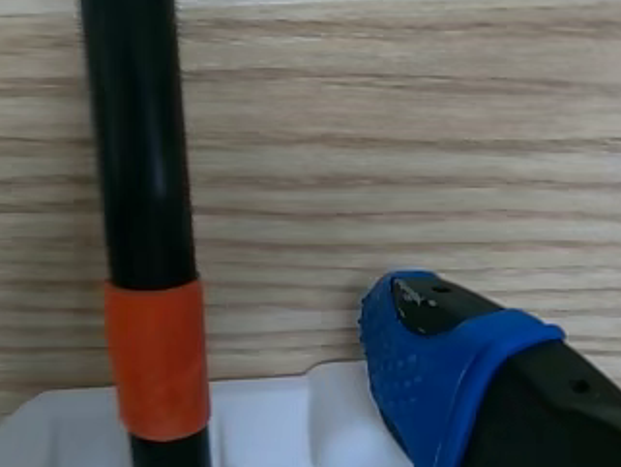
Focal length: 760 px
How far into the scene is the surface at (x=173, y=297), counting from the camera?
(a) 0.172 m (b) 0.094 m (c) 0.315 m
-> b
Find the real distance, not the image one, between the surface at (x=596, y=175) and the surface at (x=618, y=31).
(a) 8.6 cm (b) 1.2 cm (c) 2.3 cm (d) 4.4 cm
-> c
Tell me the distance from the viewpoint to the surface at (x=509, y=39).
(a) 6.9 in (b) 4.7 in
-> b
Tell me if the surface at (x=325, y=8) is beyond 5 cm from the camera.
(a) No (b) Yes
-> b
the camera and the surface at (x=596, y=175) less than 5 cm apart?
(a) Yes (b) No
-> b
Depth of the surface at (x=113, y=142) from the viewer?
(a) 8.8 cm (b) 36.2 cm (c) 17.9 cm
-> a
